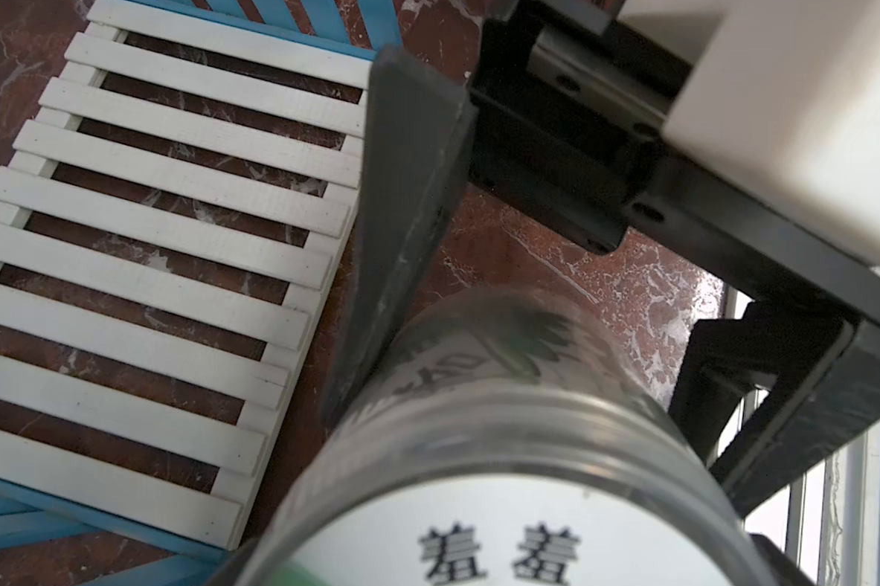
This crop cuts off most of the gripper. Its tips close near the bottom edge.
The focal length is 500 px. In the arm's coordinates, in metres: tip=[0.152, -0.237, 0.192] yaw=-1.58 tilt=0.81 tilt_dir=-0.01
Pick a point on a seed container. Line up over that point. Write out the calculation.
Seed container: at (491, 570)
Going straight down, the gripper lands at: (507, 562)
Gap right in the image: about -0.002 m
Gap up in the image: about 0.004 m
Image right, in the arm's axes = (cos(yaw), sin(yaw)) = (cos(-1.58), sin(-1.58)) = (-0.009, -1.000)
Image up, in the arm's axes = (-sin(yaw), cos(yaw)) = (1.000, -0.009)
Move = gap right * image right + gap up * image up = -0.002 * (-0.009, -1.000) + 0.004 * (1.000, -0.009) = (0.004, 0.002) m
New position = tip + move = (0.152, -0.237) + (0.004, 0.002) = (0.156, -0.235) m
Distance to move = sqrt(0.004^2 + 0.002^2) = 0.004 m
Already lined up (within 0.02 m)? 0.004 < 0.02, so yes
